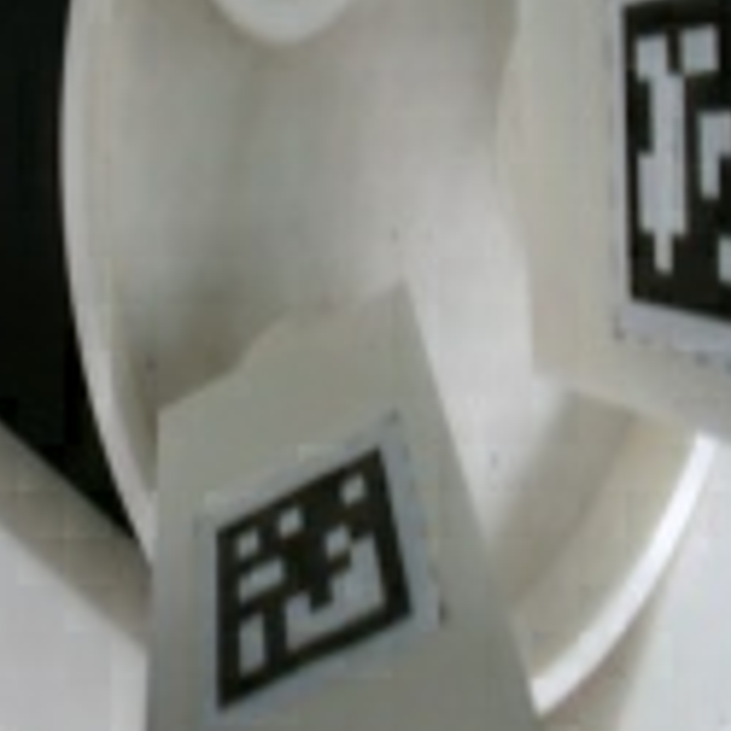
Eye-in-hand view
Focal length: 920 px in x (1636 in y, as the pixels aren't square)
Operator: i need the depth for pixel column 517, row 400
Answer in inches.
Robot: 6.4 inches.
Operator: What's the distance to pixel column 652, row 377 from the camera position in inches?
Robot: 4.6 inches.
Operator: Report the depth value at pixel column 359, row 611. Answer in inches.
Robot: 3.6 inches.
